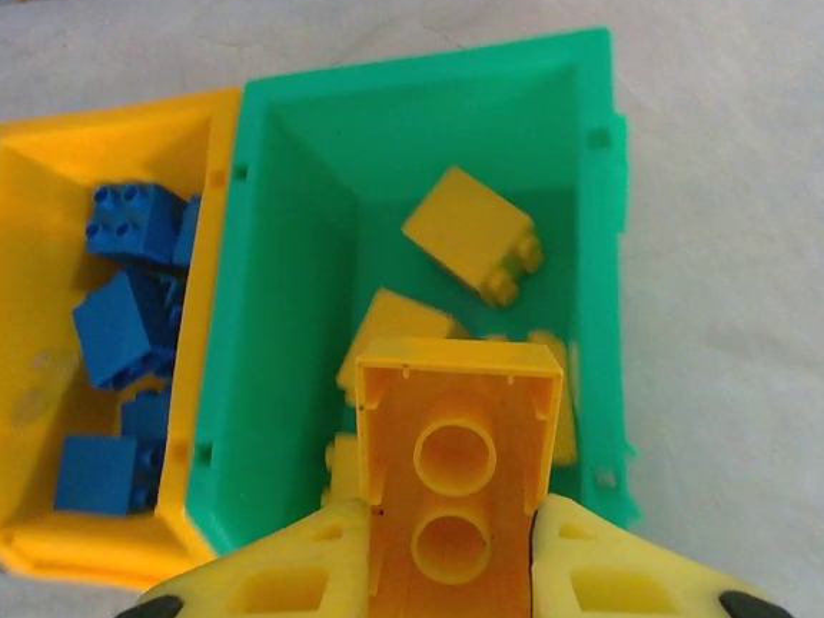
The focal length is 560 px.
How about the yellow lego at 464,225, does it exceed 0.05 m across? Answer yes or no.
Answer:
No
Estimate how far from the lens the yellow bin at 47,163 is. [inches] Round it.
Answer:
9 in
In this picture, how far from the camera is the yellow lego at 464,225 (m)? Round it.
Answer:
0.20 m
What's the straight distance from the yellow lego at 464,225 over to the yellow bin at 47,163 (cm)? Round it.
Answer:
18 cm
